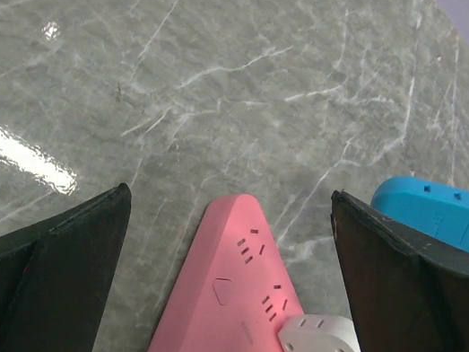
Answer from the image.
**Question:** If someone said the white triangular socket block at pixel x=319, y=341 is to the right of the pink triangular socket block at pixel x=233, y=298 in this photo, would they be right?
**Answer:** Yes

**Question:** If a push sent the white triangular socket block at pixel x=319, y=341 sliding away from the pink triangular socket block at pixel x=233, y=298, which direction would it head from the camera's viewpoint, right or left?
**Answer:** Right

